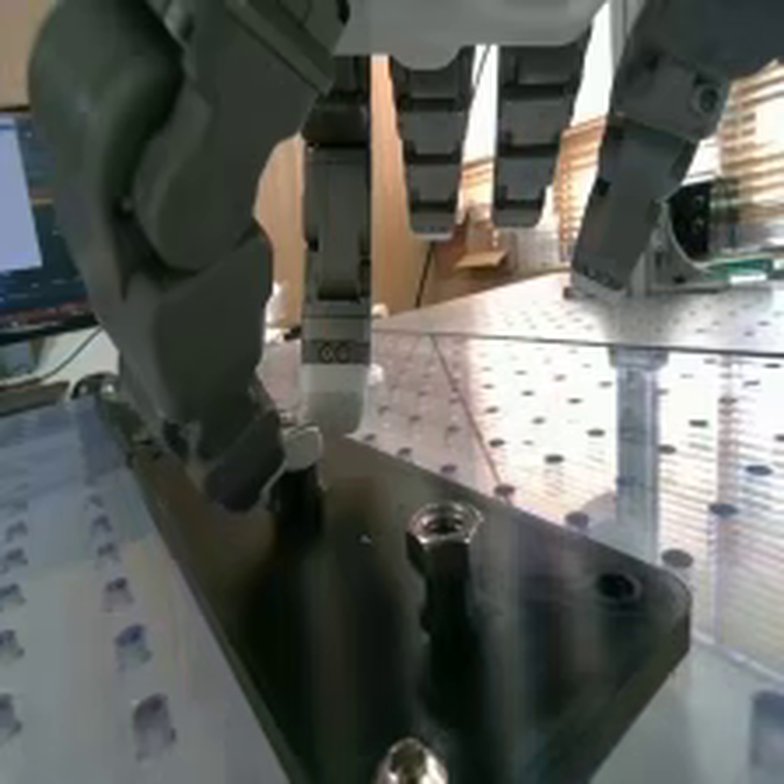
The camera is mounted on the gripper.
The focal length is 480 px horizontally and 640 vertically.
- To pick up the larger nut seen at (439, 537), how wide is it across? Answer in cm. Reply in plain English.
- In reality, the larger nut seen at (439, 537) is 1 cm wide.
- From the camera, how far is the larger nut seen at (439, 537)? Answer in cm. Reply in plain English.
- The picture puts the larger nut seen at (439, 537) at a depth of 8 cm.
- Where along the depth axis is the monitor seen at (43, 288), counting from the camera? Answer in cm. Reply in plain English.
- The z-distance from the camera to the monitor seen at (43, 288) is 89 cm.
